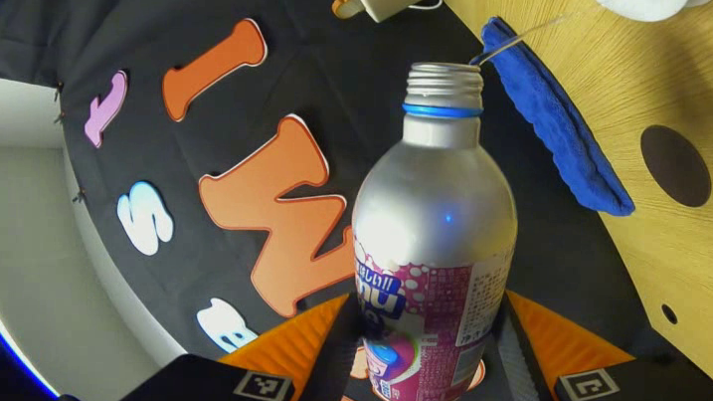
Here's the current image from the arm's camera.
### camera to the surface at (572, 300) longer than camera to the surface at (566, 81)? (Y/N)
Y

### Compute the norm of the vector from the surface at (179, 203) to the surface at (566, 81). Answer in mm. No need to be exact.
The distance is about 884 millimetres.

### How far does the camera sit from the surface at (254, 153) (mm)? No need to be exact.
659 millimetres.

### What's the length of the vector from the surface at (533, 70) to the surface at (297, 79) (mm)? No need to be exact.
Approximately 485 millimetres.

### Tell me the distance from the viewpoint to the surface at (297, 79). Answer in mm. No need to be exact.
Its depth is about 639 millimetres.

